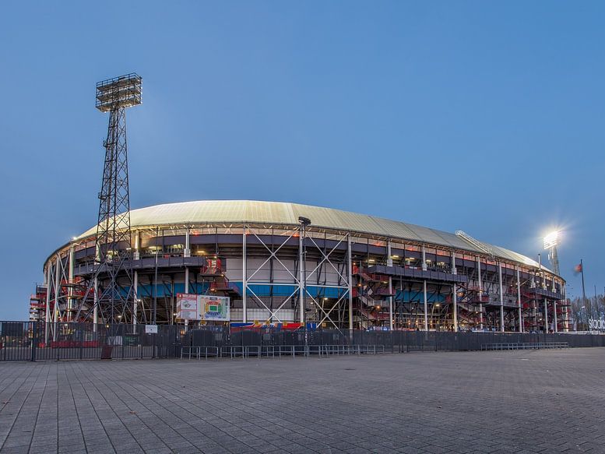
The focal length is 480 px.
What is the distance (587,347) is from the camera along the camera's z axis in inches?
2297

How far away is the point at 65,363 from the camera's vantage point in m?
26.6

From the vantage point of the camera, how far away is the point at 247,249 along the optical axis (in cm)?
5677

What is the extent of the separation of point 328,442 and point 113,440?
132 inches

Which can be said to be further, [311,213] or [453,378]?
[311,213]

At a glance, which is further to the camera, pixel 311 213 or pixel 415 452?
pixel 311 213

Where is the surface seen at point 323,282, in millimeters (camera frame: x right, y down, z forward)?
(2561, 6754, 58547)

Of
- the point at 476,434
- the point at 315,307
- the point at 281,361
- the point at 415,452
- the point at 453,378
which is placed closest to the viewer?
the point at 415,452

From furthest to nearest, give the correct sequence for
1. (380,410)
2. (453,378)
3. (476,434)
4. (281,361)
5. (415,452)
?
(281,361) → (453,378) → (380,410) → (476,434) → (415,452)

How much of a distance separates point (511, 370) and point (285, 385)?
39.1ft

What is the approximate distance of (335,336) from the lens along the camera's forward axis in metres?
37.2

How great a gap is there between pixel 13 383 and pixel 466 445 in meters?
14.8

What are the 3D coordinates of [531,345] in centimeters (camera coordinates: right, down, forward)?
(2446, 1266, 5147)

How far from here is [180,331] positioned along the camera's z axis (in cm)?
3338

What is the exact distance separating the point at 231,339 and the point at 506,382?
69.5 ft

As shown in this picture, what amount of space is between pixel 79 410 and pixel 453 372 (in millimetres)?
14690

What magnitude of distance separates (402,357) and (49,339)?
22.4 metres

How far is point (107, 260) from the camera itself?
55.1 metres

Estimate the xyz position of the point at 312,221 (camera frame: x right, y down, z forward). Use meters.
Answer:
(1.24, -0.65, 59.10)

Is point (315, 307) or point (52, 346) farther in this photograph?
point (315, 307)

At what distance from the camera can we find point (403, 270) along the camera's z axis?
203 ft

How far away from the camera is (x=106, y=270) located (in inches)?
2189

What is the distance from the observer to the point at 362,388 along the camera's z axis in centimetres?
1393
